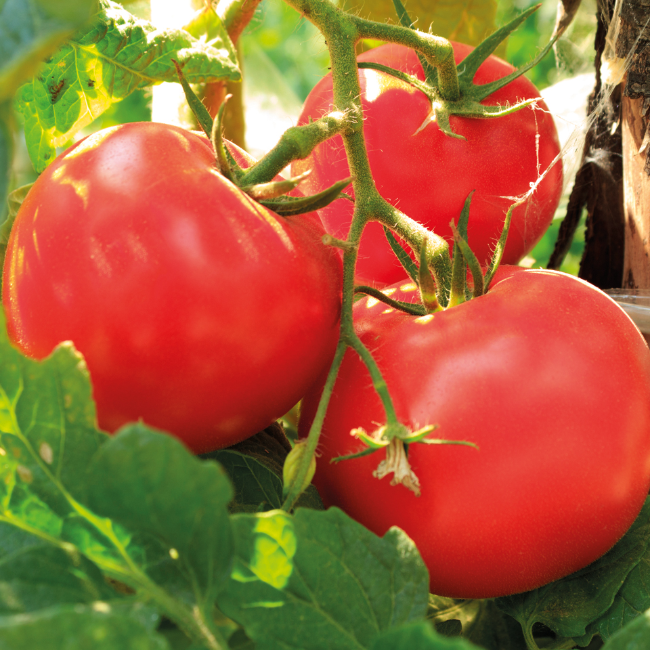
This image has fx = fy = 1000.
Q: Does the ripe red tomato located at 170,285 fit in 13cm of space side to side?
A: yes
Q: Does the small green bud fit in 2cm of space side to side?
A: yes
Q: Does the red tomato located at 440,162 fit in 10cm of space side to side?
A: yes
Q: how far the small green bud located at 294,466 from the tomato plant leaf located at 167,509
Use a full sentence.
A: The small green bud located at 294,466 and the tomato plant leaf located at 167,509 are 5.0cm apart.
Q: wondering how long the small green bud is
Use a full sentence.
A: In real life, the small green bud is about 1.3cm long.
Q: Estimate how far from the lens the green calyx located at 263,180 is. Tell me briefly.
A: The depth of the green calyx located at 263,180 is 24.5cm.
